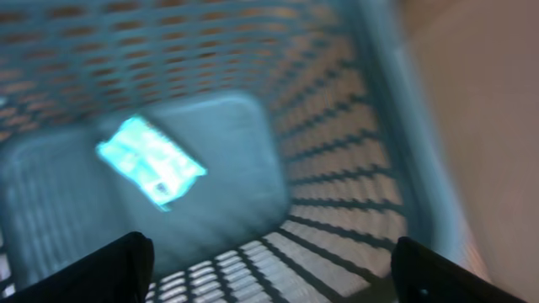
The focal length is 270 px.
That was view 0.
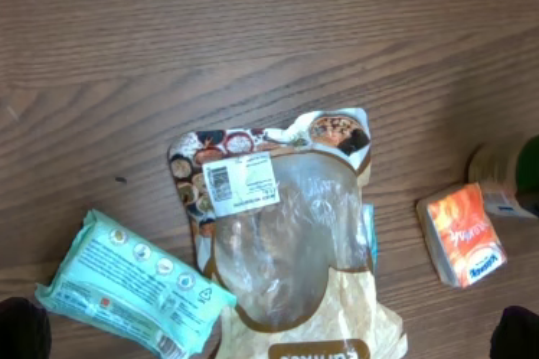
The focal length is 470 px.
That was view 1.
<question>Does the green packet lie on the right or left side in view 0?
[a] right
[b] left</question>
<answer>b</answer>
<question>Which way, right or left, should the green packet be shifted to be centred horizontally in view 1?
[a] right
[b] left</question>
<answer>a</answer>
